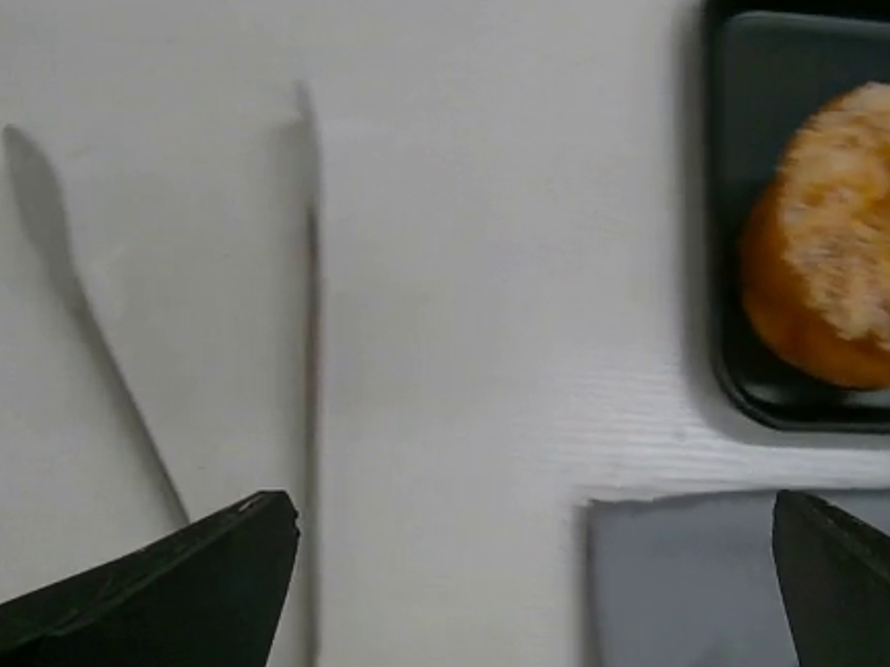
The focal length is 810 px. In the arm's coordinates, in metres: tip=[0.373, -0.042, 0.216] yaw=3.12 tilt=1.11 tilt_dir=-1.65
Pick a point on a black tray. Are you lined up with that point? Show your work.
Black tray: at (798, 32)
Going straight down, the gripper lands at: (492, 560)
Error right in the picture ≈ 0.157 m
Error up in the picture ≈ 0.270 m
Picture right, in the arm's axes = (cos(yaw), sin(yaw)) = (cos(3.12), sin(3.12)) = (-1.000, 0.022)
Picture up, in the arm's axes = (-sin(yaw), cos(yaw)) = (-0.022, -1.000)
Move = error right · picture right + error up · picture up = 0.157 · (-1.000, 0.022) + 0.270 · (-0.022, -1.000) = (-0.163, -0.267) m
New position = tip + move = (0.373, -0.042) + (-0.163, -0.267) = (0.210, -0.309) m
Distance to move = √((-0.163)² + (-0.267)²) = 0.313 m
Lined up (within 0.02 m)? 0.313 ≥ 0.02, so no
